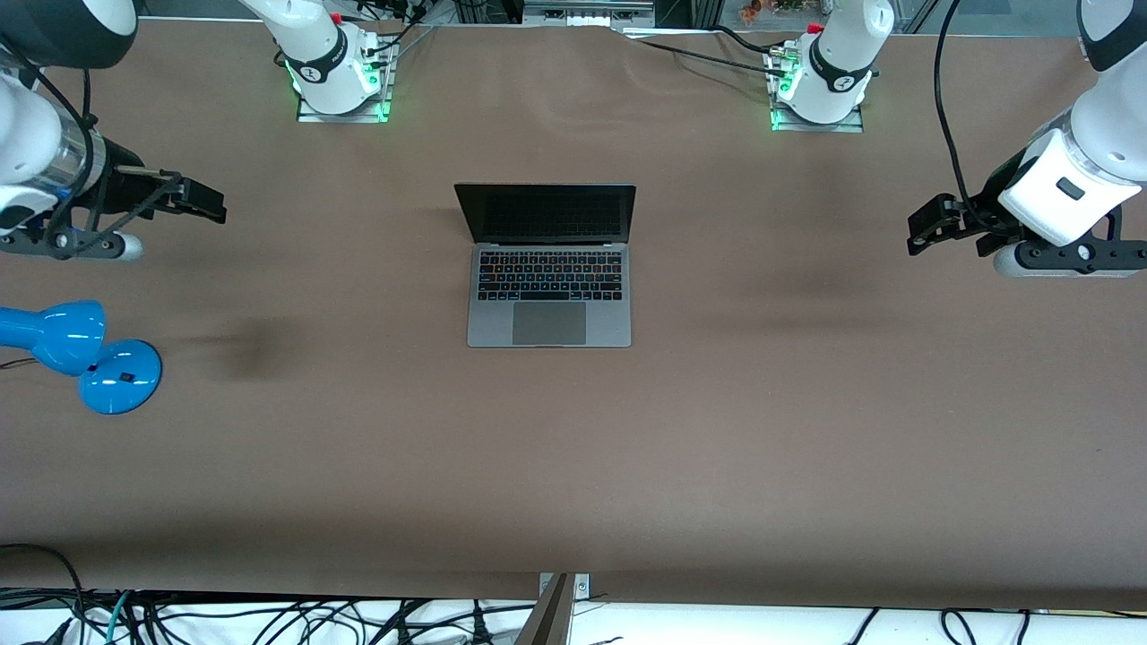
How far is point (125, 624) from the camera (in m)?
0.946
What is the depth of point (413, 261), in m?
1.148
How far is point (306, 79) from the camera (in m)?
1.176
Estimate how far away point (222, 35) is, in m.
1.326
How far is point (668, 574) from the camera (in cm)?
96.7
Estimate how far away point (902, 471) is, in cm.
102.0
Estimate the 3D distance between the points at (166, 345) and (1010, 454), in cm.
154.8
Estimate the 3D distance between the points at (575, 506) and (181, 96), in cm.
121.5
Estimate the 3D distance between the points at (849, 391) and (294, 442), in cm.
100.2
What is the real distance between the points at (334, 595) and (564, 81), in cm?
108.6
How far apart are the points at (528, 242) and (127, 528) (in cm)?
85.0
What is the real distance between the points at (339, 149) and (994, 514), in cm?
141.7
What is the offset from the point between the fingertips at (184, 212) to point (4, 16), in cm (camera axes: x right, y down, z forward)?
6.9, -8.7, -30.2
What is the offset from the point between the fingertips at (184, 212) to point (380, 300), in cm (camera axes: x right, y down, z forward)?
11.6, 9.5, 39.1
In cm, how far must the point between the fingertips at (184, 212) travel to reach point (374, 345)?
41.9
